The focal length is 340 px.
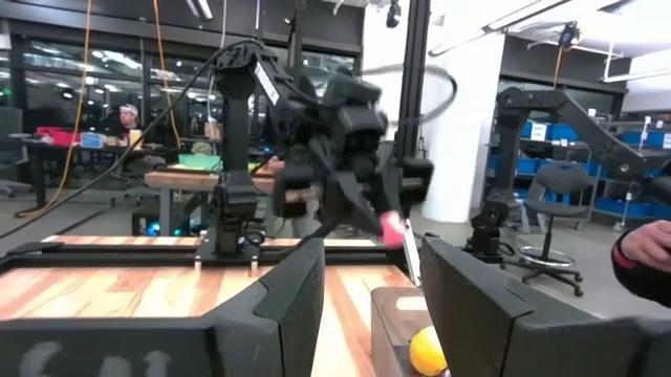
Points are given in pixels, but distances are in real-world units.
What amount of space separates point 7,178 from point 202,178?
3.39 m

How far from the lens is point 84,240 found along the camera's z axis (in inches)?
28.29

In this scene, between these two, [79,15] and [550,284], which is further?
[79,15]

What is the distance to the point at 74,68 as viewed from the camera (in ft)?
12.10

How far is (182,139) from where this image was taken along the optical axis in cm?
353.9

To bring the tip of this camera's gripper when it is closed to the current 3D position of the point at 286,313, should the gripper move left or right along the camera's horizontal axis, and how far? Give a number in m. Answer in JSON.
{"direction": "left", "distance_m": 0.020}

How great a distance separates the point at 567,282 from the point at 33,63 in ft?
19.32

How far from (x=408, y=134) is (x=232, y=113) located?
14.37 inches

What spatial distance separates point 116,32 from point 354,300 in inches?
175.95

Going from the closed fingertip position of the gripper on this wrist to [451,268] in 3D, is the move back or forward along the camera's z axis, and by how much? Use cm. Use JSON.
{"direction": "back", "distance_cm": 2.9}

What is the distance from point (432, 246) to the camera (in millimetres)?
96

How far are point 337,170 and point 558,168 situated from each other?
3.54 m

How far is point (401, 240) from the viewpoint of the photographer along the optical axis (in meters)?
0.33

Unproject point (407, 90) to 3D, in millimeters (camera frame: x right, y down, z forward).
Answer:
(145, -215, 721)

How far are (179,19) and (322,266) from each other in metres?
4.68

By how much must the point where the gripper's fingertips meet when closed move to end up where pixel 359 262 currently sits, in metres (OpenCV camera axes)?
(0.035, 0.139, 0.651)

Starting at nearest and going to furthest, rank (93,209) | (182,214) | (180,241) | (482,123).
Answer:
(180,241) < (182,214) < (93,209) < (482,123)

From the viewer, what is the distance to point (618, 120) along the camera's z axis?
5183mm

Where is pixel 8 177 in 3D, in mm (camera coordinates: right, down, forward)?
(-3617, -156, 3684)

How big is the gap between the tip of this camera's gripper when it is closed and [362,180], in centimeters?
28.0

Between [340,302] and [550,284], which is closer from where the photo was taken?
[340,302]

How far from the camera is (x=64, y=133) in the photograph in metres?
3.47

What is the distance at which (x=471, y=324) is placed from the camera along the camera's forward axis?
0.07m

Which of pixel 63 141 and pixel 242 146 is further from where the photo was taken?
pixel 63 141

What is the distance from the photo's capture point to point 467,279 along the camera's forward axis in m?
0.07

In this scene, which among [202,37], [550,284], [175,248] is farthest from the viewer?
[202,37]

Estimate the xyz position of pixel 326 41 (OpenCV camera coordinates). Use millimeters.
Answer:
(-171, -2072, 4659)
